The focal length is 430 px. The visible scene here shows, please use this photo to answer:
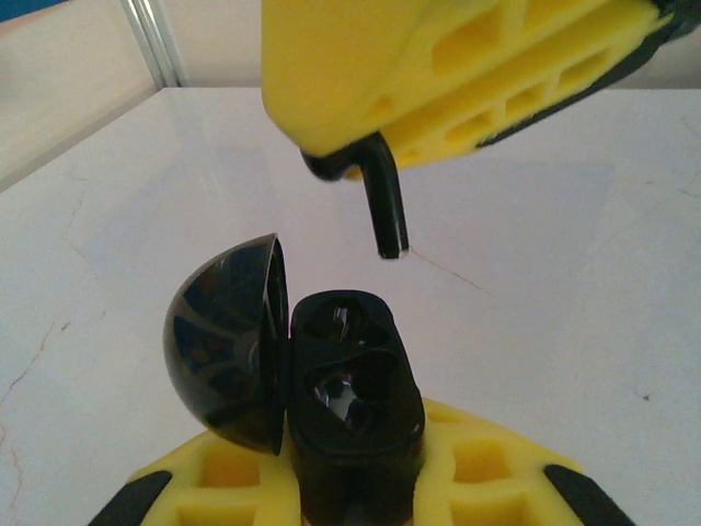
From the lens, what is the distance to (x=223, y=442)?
2.75 inches

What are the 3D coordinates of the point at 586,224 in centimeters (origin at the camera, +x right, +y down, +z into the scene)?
(16.3, -2.5, 29.7)

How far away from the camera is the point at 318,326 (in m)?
0.084

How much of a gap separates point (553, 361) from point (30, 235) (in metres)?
0.422

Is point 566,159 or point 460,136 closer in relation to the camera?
point 460,136

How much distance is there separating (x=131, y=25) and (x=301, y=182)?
0.437 m

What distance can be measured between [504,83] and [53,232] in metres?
0.415

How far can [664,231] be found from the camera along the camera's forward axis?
28.2 centimetres

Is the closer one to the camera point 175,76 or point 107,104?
point 107,104

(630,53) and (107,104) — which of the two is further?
(107,104)

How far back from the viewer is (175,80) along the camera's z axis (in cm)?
66.4

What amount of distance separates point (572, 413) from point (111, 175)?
45.4cm

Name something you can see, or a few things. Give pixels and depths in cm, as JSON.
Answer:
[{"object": "black earbud", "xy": [383, 208], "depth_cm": 7.7}, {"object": "black charging case", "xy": [353, 395], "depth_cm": 7.2}]

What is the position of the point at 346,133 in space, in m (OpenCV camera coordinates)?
(-0.001, -0.020, 0.066)

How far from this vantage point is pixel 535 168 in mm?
356

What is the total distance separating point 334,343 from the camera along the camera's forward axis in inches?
3.05

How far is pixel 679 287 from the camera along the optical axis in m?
0.247

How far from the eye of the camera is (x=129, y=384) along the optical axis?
243 mm
